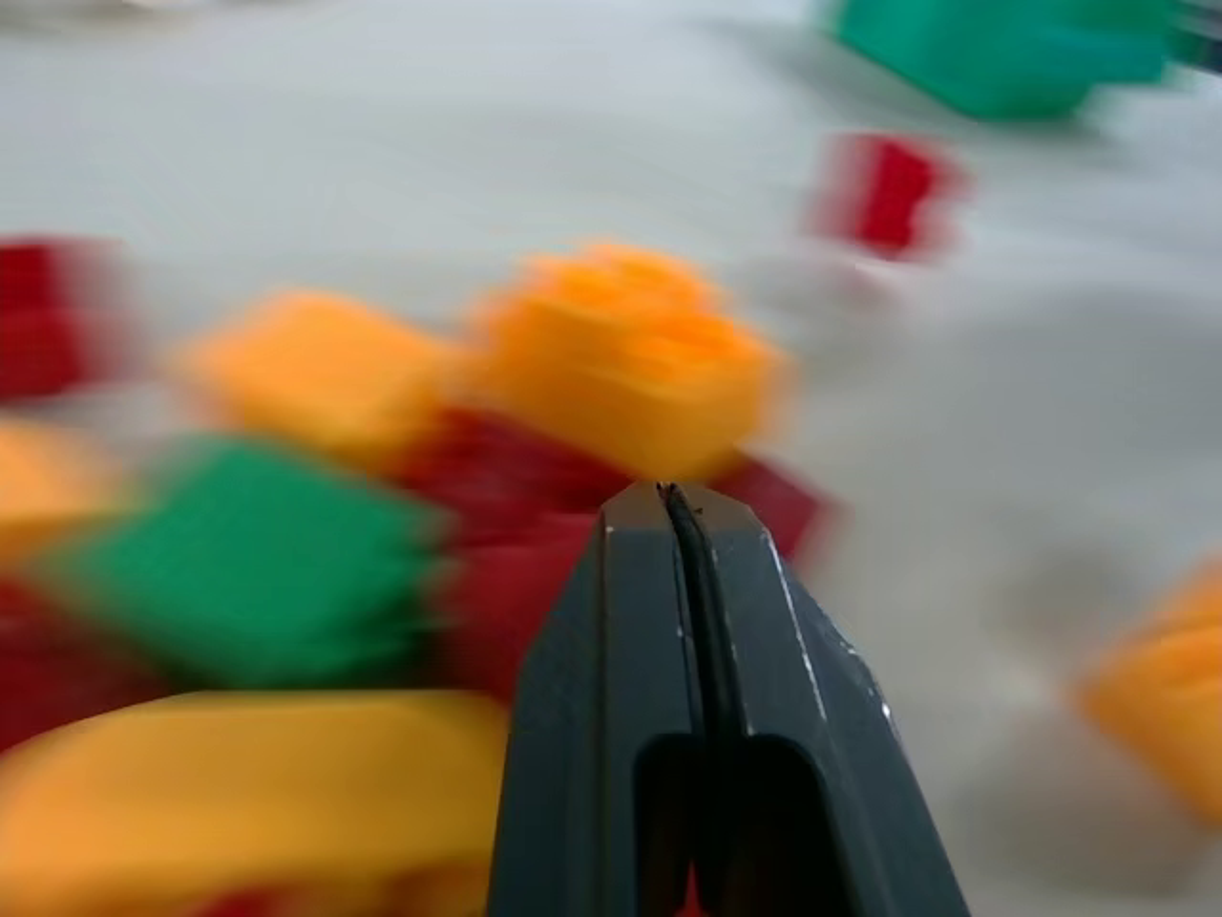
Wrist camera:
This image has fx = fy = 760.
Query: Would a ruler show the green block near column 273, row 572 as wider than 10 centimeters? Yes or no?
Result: no
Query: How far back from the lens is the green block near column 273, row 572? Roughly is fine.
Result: 11 centimeters
